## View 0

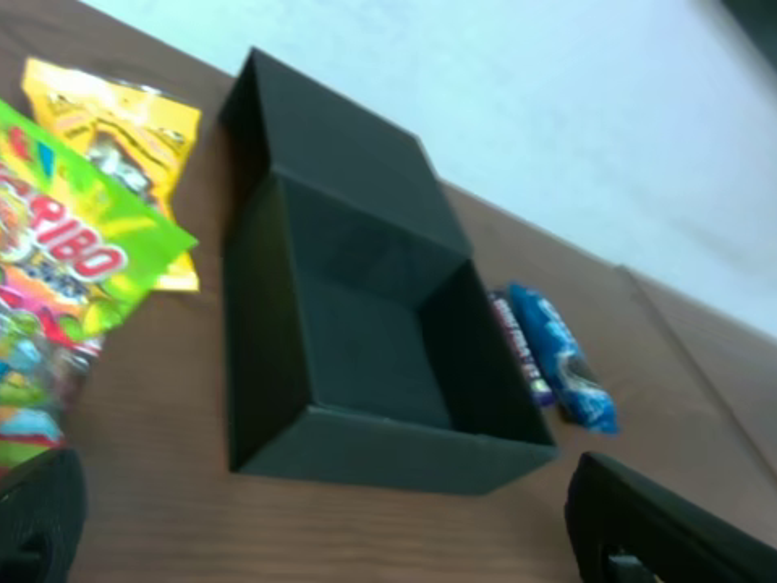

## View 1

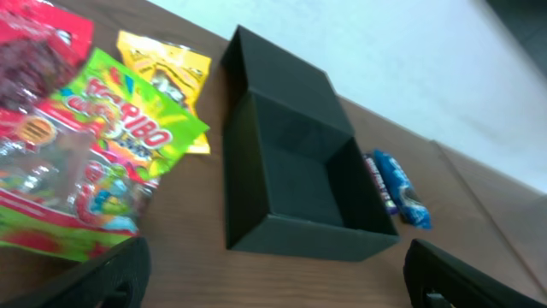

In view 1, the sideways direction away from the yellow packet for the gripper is right.
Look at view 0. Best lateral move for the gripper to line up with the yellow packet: left.
